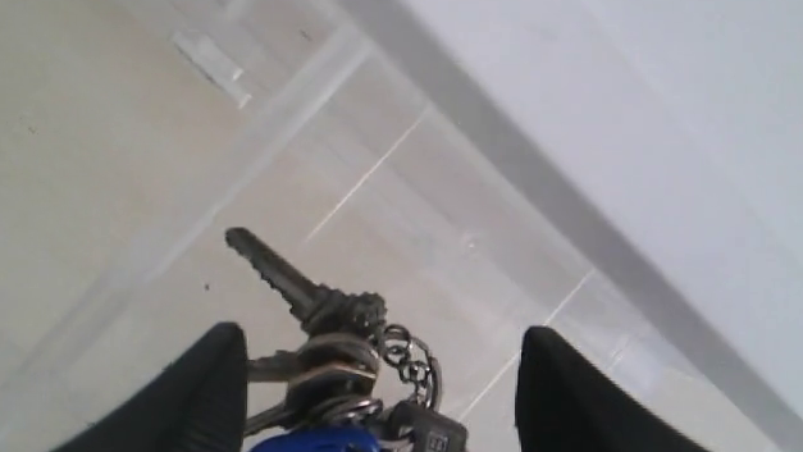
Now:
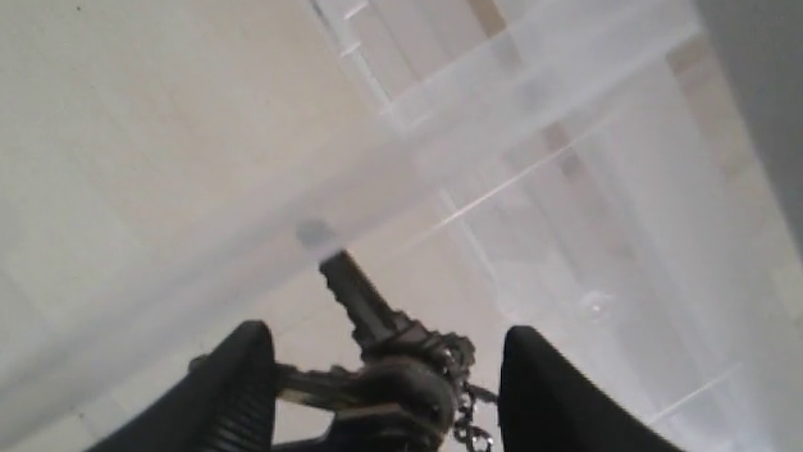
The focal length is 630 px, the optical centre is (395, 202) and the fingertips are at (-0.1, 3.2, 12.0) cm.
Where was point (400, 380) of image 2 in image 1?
[335, 341]
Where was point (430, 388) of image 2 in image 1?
[360, 342]
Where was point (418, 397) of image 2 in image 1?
[351, 352]
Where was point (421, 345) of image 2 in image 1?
[343, 307]
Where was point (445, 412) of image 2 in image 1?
[374, 359]
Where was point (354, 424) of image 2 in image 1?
[305, 386]
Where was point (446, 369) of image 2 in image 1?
[367, 322]
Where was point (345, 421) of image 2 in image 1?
[298, 386]
